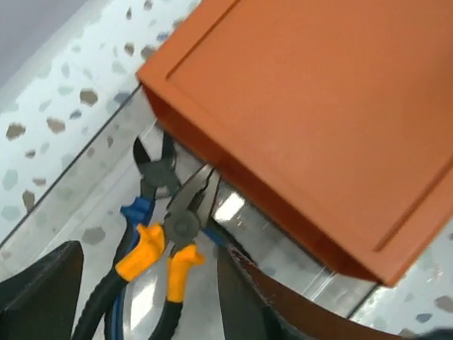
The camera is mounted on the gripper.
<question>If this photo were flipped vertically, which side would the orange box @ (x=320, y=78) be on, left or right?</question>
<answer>right</answer>
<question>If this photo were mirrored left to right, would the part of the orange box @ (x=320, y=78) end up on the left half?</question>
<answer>yes</answer>
